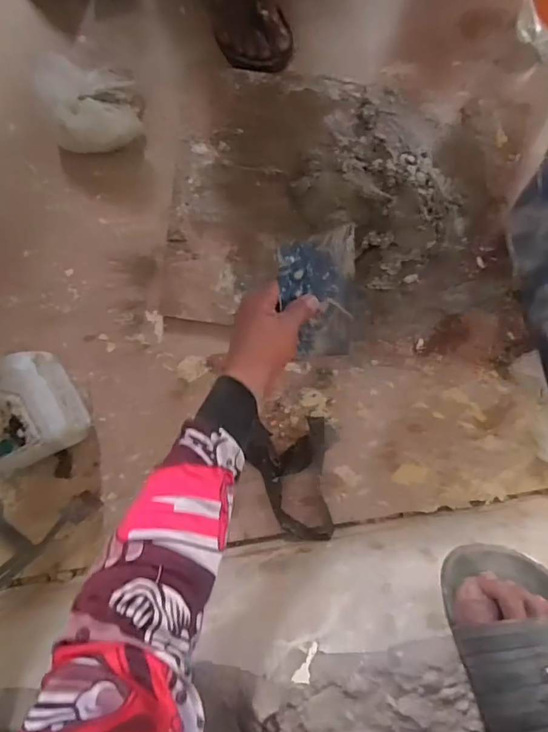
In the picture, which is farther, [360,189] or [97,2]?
[97,2]

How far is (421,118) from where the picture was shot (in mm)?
657

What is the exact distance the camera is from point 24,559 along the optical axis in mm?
722

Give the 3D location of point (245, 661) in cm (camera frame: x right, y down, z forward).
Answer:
(-2.9, 30.0, 48.2)

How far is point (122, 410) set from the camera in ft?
2.475

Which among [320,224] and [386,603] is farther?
[320,224]

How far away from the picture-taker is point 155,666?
28.7 centimetres

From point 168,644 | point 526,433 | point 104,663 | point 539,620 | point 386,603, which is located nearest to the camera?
point 104,663

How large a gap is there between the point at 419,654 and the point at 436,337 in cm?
39.0

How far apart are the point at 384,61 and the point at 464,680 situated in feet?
2.480

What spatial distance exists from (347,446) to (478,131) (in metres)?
0.475

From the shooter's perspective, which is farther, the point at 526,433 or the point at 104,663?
the point at 526,433

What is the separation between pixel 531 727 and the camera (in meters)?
0.363

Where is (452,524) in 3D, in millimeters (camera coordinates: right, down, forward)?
(245, 217, 652)

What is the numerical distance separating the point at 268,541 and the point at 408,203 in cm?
52.4

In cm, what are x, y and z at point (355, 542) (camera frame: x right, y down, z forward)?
(11.4, 24.8, 66.6)

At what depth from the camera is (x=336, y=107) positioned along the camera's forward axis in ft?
2.191

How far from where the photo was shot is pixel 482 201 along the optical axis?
2.102ft

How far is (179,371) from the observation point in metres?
0.730

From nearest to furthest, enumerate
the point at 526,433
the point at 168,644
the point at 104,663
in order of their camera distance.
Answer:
1. the point at 104,663
2. the point at 168,644
3. the point at 526,433

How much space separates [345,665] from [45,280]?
68.9 cm

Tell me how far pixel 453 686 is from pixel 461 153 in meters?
0.626

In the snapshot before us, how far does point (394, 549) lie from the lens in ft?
2.046
